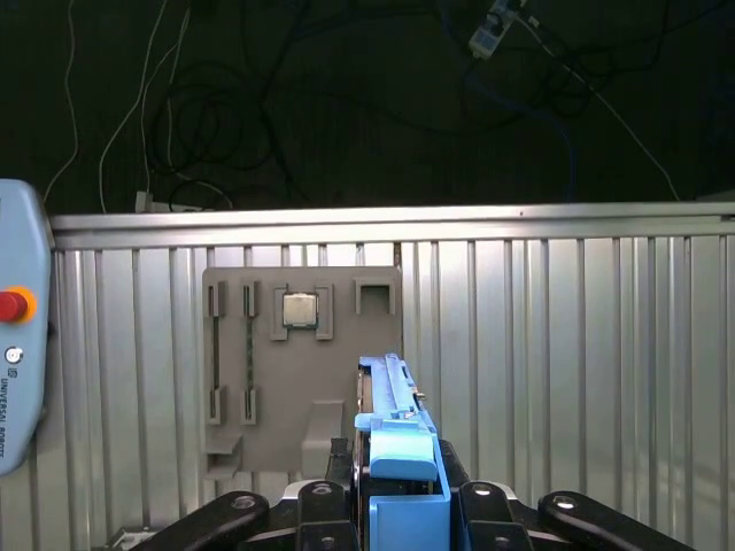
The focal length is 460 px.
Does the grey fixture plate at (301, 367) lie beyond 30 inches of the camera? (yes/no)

No.

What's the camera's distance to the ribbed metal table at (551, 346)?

49.1 centimeters.

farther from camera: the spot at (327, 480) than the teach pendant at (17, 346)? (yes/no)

No.

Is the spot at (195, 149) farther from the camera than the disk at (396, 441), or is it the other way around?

The spot at (195, 149).

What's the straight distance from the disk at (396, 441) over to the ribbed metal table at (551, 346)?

40.7 centimeters.

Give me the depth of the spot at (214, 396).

45.7 centimeters.

